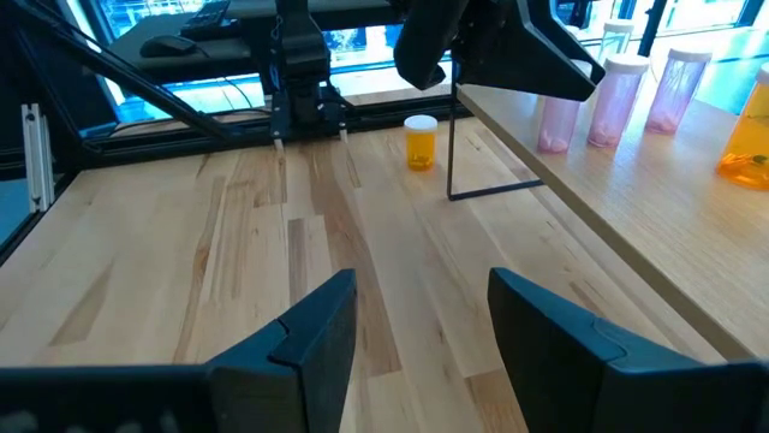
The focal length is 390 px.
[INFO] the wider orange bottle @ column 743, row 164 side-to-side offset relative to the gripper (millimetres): 211 right
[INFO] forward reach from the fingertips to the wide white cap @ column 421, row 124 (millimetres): 441
